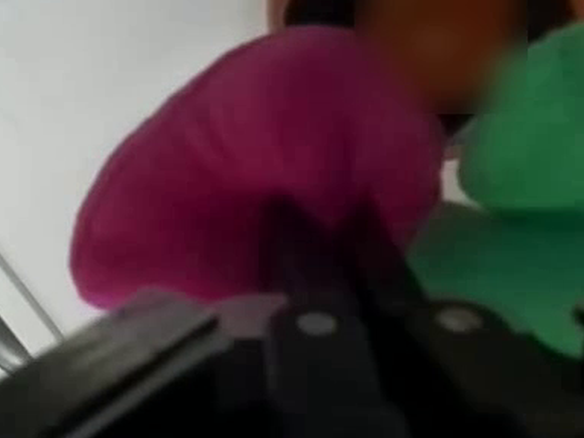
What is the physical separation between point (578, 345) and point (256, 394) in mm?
48

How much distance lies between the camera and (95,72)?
23.7 cm

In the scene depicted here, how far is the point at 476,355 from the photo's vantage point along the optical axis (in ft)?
0.416

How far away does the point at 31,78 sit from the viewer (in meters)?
0.238

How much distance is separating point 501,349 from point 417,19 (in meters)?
0.087

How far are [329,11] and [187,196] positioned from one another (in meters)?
0.052

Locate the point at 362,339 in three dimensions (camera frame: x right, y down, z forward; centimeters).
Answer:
(0.8, 1.3, 12.7)

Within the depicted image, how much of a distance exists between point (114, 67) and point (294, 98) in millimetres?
76

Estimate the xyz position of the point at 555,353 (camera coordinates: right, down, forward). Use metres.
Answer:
(0.030, 0.015, 0.135)

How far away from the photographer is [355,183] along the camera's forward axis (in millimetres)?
171

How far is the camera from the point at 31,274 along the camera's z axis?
261 millimetres

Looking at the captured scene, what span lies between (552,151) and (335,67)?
3.5cm

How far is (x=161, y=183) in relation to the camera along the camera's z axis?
0.176m

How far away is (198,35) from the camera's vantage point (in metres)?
0.232

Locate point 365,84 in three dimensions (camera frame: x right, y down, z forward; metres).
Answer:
(0.011, -0.021, 0.176)

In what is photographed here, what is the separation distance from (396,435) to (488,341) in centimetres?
3.0

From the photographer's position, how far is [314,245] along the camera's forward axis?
0.506 ft

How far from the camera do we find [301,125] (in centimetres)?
17.0
